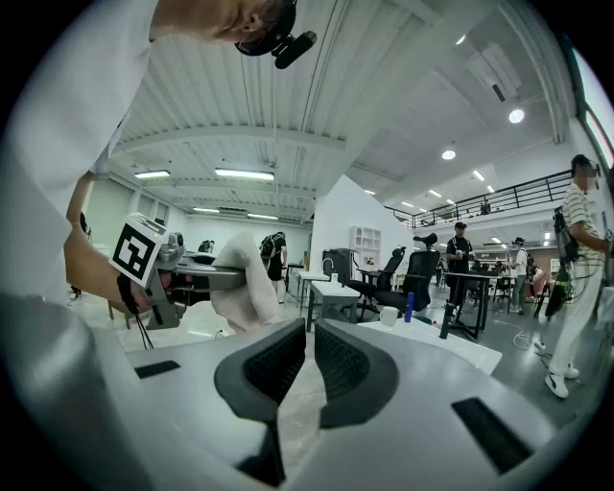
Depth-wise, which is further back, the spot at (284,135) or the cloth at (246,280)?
The spot at (284,135) is farther.
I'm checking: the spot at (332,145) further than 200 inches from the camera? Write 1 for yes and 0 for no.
0
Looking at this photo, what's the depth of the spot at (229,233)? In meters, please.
Close to 5.588 meters.
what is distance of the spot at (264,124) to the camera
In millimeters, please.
Around 1830 millimeters.
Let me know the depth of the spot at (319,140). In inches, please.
Estimated at 81.6 inches.
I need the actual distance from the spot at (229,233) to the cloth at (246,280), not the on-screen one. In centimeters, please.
Around 632.6 centimeters, point to point.
